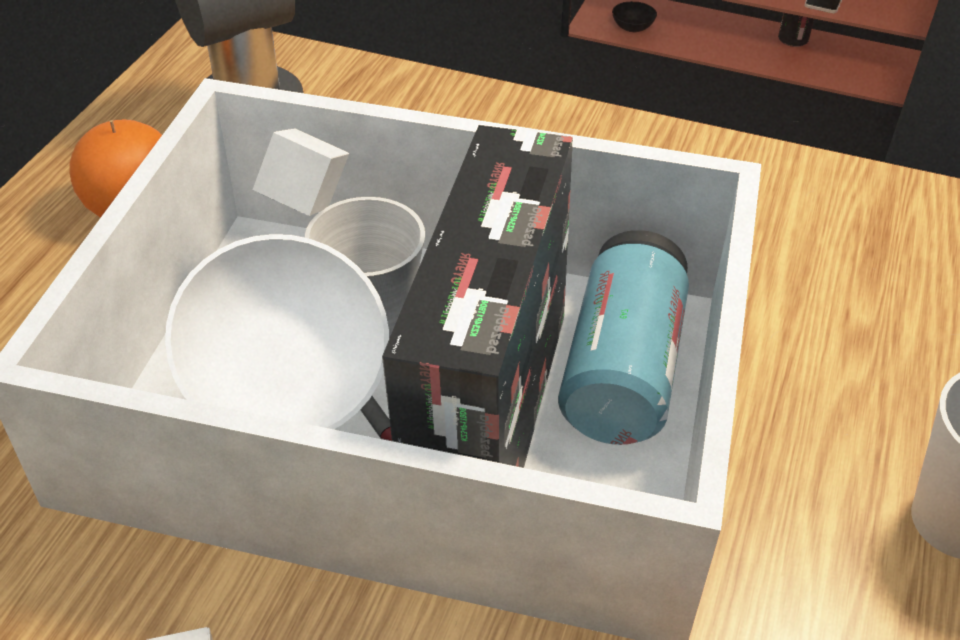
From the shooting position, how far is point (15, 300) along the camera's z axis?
82.2 cm

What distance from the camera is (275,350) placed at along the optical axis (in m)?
0.703

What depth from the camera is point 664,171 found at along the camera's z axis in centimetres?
75.8

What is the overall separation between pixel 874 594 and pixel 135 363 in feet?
1.619

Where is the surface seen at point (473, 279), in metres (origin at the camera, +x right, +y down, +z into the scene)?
(-0.004, -0.022, 0.605)

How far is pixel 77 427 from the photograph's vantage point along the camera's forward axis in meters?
0.621

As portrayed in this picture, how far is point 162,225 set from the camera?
0.761 meters

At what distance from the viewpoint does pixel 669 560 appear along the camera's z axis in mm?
574

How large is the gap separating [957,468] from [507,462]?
0.822 feet

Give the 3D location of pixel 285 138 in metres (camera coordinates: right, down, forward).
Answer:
(-0.128, -0.119, 0.737)

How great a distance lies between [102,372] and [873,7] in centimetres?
223.4

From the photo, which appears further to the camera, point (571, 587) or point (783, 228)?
point (783, 228)

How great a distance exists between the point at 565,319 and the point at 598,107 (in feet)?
0.897

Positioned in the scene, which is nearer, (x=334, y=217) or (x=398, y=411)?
(x=398, y=411)

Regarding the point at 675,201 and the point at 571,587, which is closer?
the point at 571,587

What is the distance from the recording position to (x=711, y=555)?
562 mm

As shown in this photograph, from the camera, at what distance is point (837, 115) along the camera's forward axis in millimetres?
2521

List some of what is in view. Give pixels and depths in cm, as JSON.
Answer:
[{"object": "jar", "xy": [626, 340], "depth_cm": 70.0}, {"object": "bowl", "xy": [278, 331], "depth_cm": 70.7}]
